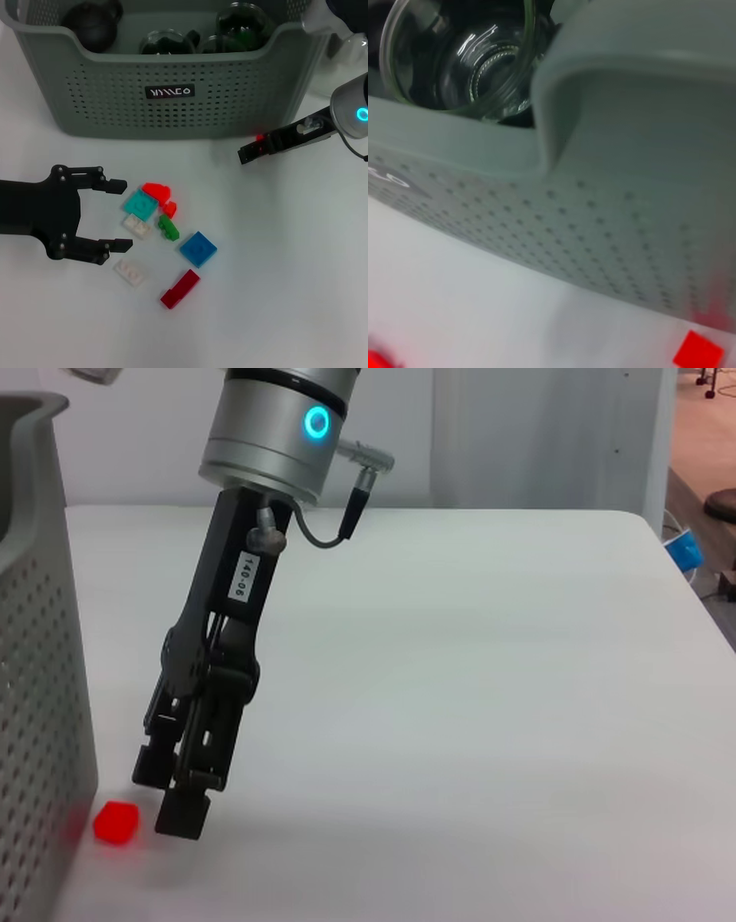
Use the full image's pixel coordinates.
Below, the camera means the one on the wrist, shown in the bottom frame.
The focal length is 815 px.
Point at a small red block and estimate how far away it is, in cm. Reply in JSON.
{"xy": [115, 821], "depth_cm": 37.8}
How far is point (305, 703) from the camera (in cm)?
48.3
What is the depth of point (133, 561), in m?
0.711
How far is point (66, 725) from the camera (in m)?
0.349
